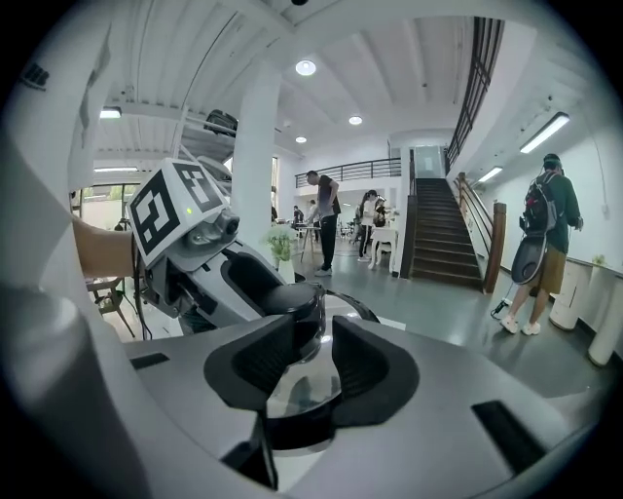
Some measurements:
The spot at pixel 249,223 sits 1.05 m from the camera.
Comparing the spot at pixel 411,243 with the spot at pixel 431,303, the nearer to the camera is the spot at pixel 431,303.
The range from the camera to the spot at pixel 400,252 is 2.13 m.
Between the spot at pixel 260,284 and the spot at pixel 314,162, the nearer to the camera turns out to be the spot at pixel 260,284.
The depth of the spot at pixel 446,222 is 2.62 m.
